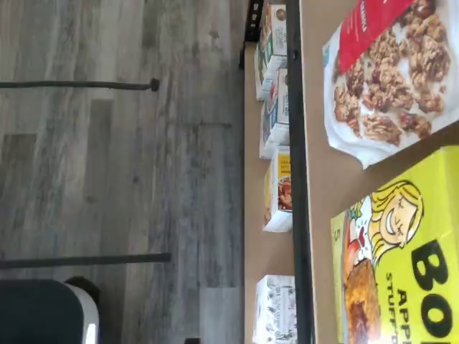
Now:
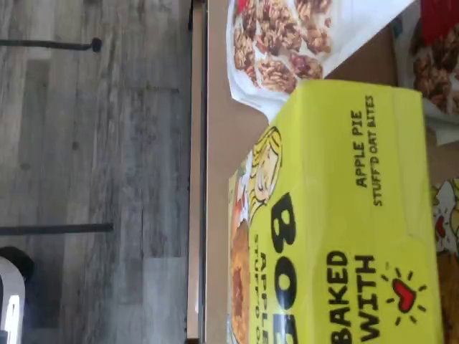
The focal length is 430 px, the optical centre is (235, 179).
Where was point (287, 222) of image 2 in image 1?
[436, 265]
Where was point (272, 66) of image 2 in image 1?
[378, 120]
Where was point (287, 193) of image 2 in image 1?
[435, 240]
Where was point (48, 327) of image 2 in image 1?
out of view
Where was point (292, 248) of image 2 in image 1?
[444, 287]
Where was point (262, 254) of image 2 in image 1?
[399, 290]
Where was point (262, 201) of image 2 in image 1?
[396, 244]
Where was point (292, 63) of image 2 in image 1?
[400, 119]
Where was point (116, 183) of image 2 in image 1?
[173, 215]
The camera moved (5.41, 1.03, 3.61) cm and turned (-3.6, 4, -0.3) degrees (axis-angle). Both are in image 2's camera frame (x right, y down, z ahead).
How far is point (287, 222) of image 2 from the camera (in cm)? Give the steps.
In image 1: (436, 265)
Lens distortion: small
Without the rotation = (436, 265) rotated by (3.6, -4, 0.3) degrees = (398, 236)
Parallax in x = 398 − 287 = 111 px
Pixels from centre = 398 − 235 = 163 px
Depth = (focal length × move right − pixels from centre × move ahead) ÷ parallax = (430 × 5.41 − 163 × 3.61) ÷ 111 = (2326.3 − 588.43) ÷ 111 = 1737.87 ÷ 111 = 15.7 cm
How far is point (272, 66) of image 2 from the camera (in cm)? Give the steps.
In image 1: (378, 120)
Lens distortion: small
Without the rotation = (378, 120) rotated by (3.6, -4, 0.3) degrees = (347, 94)
Parallax in x = 347 − 272 = 75 px
Pixels from centre = 347 − 235 = 112 px
Depth = (focal length × move right − pixels from centre × move ahead) ÷ parallax = (430 × 5.41 − 112 × 3.61) ÷ 75 = (2326.3 − 404.32) ÷ 75 = 1921.98 ÷ 75 = 25.6 cm
